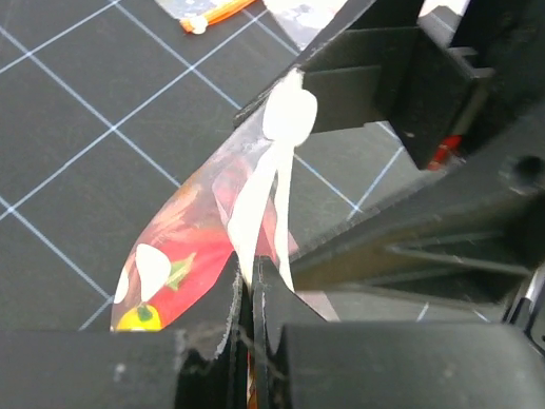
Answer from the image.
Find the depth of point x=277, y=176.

About 121 mm.

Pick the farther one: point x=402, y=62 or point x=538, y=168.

Point x=402, y=62.

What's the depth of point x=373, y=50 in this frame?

About 177 mm.

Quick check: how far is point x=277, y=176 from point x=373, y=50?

About 90 mm.

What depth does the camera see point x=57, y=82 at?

About 371 mm.

